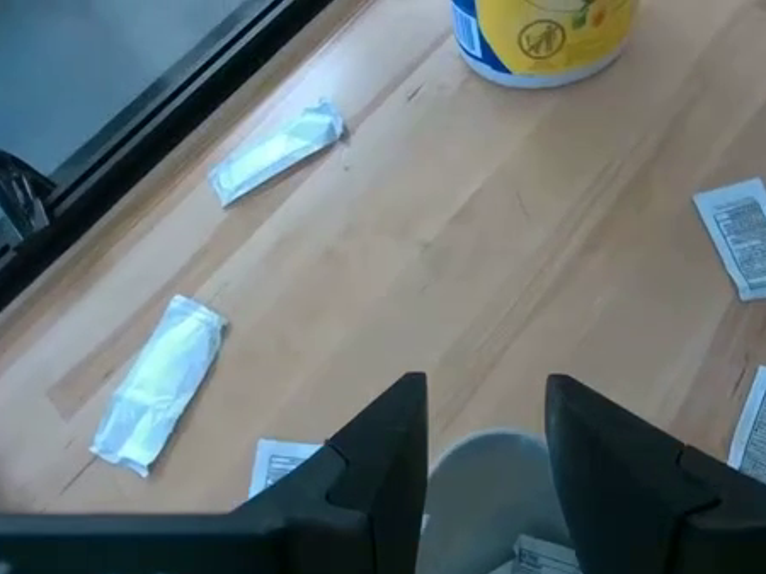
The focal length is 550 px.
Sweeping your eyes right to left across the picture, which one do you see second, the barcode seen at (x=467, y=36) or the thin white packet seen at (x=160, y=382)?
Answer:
the thin white packet
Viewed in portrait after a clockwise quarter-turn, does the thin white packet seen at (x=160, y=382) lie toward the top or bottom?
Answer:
top
